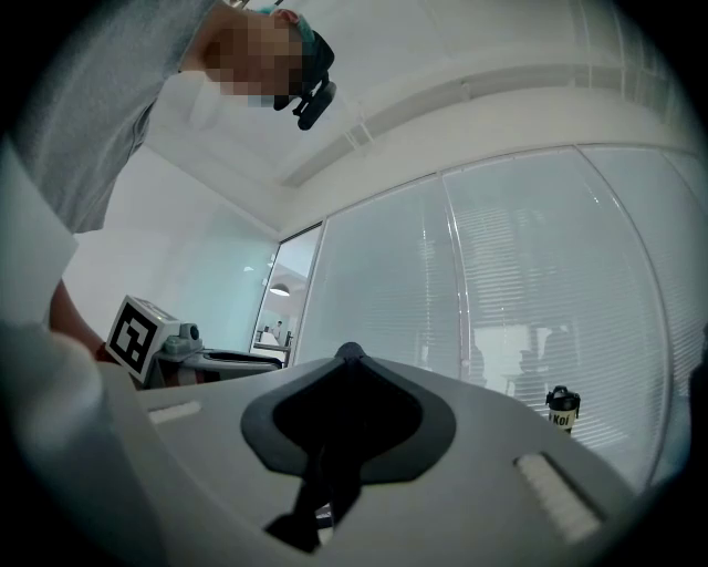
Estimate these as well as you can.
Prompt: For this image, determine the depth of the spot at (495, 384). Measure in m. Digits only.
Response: 0.476

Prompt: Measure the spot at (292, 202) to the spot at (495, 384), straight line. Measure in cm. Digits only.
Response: 289.2

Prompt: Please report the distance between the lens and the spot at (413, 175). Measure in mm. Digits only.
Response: 1163

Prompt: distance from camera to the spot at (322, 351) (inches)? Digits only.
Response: 41.8

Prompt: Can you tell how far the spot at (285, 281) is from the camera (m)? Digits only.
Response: 2.103

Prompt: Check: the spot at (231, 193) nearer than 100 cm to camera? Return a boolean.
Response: False

